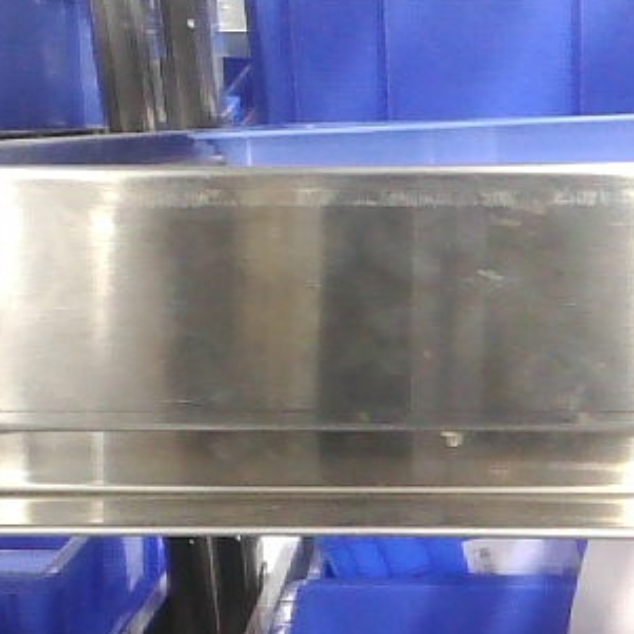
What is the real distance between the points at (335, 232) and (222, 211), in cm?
2.9
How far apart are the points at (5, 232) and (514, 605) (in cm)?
67.6
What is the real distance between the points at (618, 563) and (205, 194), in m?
0.659
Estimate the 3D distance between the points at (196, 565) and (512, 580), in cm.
48.9
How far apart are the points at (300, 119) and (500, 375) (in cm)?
53.2
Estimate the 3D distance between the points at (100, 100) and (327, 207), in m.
0.879
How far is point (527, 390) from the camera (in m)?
0.271
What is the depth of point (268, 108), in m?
0.760
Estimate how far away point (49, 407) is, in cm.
27.7
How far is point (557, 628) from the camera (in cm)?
87.9
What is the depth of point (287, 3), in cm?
72.6
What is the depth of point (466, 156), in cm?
50.1
